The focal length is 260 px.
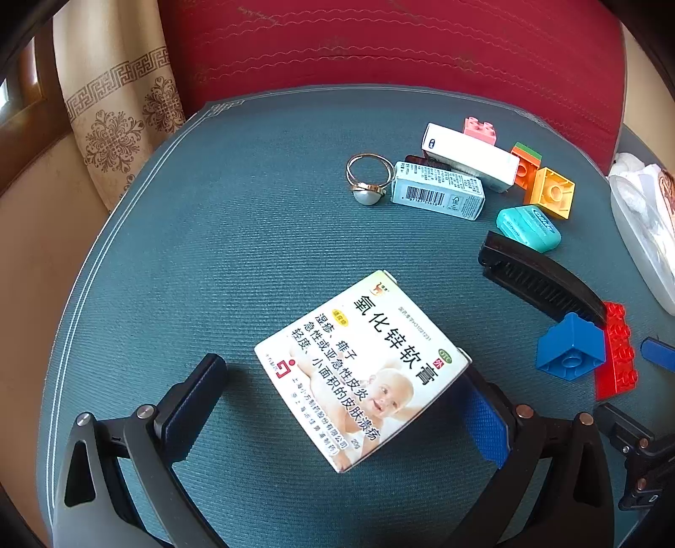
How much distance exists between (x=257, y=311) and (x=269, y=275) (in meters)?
0.024

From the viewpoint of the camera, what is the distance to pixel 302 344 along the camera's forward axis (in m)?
0.076

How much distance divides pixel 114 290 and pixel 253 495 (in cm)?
17.1

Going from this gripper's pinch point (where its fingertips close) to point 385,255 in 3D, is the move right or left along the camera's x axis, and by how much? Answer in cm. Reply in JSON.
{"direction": "right", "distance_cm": 3.1}

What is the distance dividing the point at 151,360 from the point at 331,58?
0.612 meters

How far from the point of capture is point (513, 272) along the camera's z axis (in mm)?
124

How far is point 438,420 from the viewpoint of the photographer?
9.7cm

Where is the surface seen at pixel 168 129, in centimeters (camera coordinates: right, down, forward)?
(-35.2, -32.5, 39.8)

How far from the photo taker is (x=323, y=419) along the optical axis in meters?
0.063

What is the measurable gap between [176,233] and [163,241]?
0.013m

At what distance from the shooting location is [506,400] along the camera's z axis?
0.221 ft

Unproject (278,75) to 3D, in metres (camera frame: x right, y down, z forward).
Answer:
(-0.120, -0.451, 0.426)

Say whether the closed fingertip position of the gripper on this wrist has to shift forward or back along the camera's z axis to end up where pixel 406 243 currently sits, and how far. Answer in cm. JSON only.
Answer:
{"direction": "forward", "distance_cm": 2.4}

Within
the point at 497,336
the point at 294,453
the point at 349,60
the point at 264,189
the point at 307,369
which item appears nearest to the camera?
the point at 307,369

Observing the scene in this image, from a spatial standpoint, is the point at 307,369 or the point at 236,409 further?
the point at 236,409

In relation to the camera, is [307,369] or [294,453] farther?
[294,453]

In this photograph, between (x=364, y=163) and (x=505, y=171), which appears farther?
(x=364, y=163)

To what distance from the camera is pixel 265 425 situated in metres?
0.099

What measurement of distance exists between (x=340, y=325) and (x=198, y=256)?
0.125m

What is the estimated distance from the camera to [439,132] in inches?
6.32

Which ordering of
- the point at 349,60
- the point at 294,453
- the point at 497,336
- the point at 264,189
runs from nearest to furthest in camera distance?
1. the point at 294,453
2. the point at 497,336
3. the point at 264,189
4. the point at 349,60

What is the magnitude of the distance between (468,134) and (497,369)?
7.96 inches

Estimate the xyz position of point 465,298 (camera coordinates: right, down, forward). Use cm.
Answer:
(7.4, 0.9, 13.1)

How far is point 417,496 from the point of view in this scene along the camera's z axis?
0.252 feet

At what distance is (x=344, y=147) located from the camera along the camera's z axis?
0.231m

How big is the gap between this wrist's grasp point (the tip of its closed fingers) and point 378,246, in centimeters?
6.7

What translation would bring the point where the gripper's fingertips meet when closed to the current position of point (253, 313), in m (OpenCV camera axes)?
(-0.041, -0.018, 0.001)
